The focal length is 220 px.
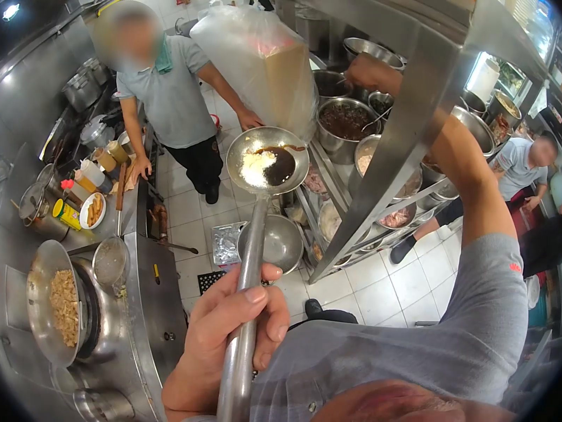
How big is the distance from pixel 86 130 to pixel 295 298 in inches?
70.54

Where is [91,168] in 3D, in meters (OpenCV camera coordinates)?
(-0.884, -0.174, 0.701)

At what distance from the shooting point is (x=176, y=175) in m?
1.784

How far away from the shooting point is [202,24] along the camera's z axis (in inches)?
8.84

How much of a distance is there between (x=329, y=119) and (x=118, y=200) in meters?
0.890

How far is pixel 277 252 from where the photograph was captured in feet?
3.895

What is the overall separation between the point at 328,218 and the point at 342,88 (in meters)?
0.380

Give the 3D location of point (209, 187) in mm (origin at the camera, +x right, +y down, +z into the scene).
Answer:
(-536, -168, 1548)

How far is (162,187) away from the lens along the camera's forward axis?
174.1 cm

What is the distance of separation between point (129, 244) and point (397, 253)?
167.3cm

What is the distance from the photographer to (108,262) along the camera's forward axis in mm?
717

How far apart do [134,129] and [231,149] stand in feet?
2.733

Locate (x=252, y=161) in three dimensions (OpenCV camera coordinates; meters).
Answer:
(-0.049, -0.084, 0.361)

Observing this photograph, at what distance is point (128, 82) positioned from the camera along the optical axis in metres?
0.662

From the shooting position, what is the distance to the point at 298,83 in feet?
0.944

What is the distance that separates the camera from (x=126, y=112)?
756mm

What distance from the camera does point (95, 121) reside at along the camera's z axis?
0.937 meters
